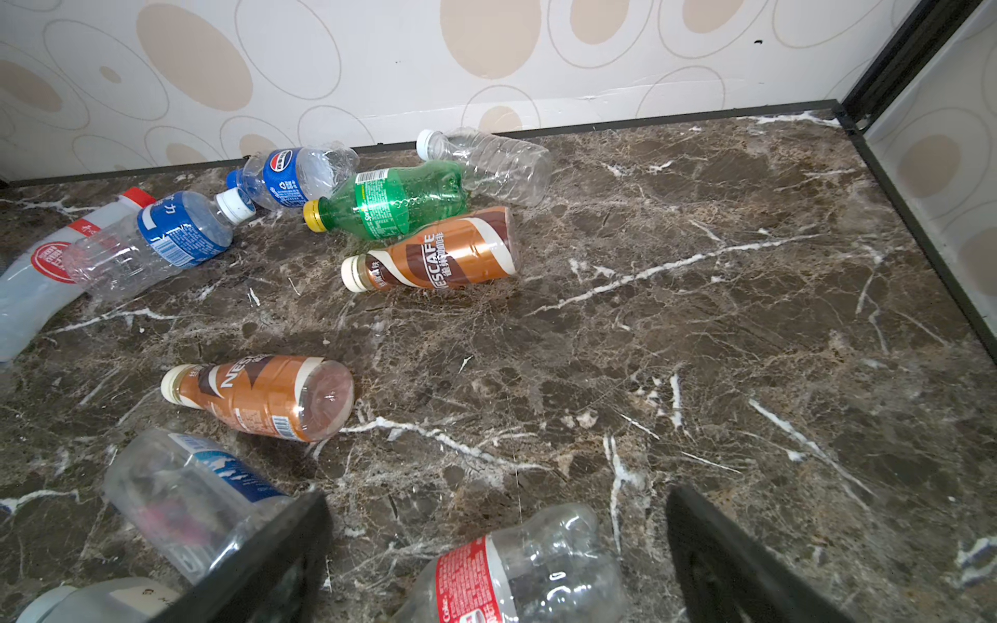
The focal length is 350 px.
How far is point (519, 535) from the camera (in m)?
0.21
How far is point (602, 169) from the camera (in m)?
0.39
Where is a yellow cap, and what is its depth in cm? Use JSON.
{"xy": [317, 226], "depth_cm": 34.8}
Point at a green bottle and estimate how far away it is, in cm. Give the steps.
Pixel: (396, 200)
Opposite edges: (304, 217), (464, 190)
Size in the image = sqrt((464 - 304)**2 + (217 - 190)**2) = 162 px
Actual size ~ 16.1 cm
Distance = focal length * actual size / size in the image = 350 * 16.1 / 162 = 34.8 cm
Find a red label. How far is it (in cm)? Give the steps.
Pixel: (465, 593)
Opposite edges: (436, 587), (491, 579)
Size in the image = sqrt((491 - 436)**2 + (587 - 579)**2) = 56 px
Actual size ~ 3.1 cm
Distance = focal length * actual size / size in the image = 350 * 3.1 / 56 = 19.4 cm
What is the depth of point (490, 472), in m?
0.27
